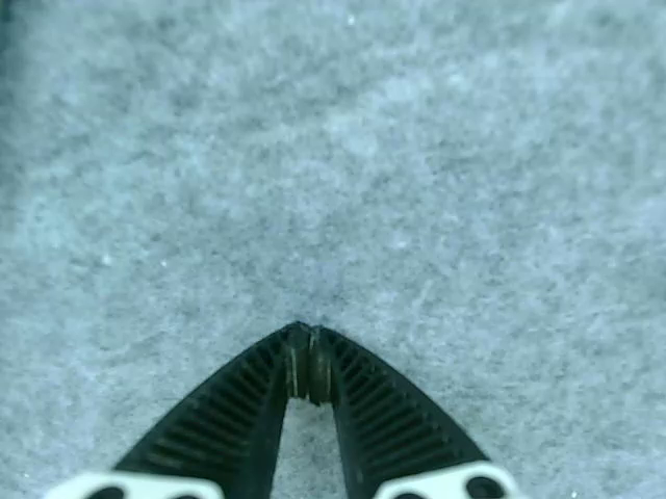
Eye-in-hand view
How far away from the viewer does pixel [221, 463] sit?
82 millimetres
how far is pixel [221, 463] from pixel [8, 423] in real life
121 millimetres
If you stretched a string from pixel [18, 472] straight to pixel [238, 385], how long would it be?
121 millimetres
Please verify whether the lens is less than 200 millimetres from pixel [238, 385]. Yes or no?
yes
